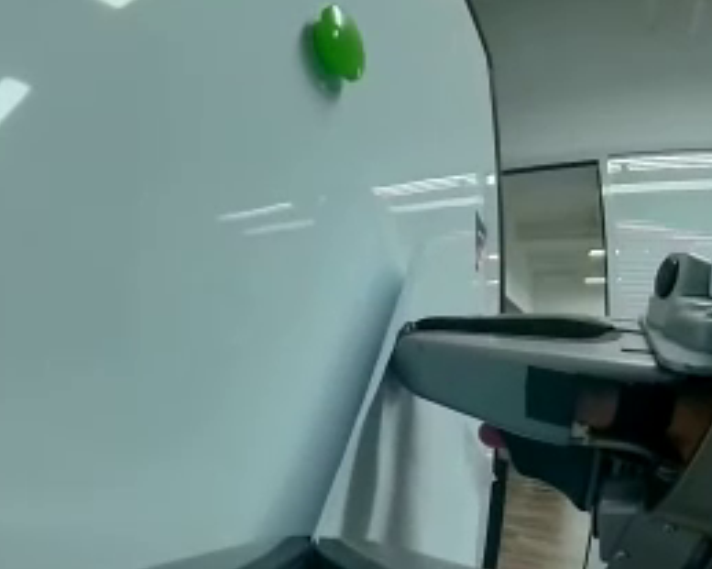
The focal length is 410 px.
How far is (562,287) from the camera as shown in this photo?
2.454m

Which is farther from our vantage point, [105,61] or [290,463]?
[290,463]

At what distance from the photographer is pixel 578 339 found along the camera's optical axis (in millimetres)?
159

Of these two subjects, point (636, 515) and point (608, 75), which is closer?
point (636, 515)

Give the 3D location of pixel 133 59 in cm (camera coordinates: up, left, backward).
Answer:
(4.9, 4.6, -7.7)

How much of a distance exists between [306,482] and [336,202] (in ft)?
0.326

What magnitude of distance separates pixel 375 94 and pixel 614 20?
289.0cm

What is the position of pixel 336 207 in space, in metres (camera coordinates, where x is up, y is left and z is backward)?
(0.028, 0.007, -0.151)

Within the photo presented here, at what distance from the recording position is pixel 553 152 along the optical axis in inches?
90.82

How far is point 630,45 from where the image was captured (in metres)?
2.090

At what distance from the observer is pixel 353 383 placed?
15.8cm

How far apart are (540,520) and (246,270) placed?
3177 millimetres

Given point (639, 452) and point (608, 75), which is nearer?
point (639, 452)

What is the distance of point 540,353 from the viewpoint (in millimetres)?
146

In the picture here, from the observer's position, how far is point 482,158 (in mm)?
439

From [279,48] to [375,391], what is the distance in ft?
0.431

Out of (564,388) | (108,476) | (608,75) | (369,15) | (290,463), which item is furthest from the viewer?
(608,75)

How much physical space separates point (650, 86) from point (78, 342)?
286.2 cm

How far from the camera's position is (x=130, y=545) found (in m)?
0.068

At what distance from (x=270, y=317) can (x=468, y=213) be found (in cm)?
28.4

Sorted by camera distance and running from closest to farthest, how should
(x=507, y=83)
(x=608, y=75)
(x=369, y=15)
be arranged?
(x=369, y=15), (x=608, y=75), (x=507, y=83)

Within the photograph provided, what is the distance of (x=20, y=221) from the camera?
0.185 feet

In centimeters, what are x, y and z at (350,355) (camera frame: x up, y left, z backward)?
(-2.7, 0.2, -15.6)
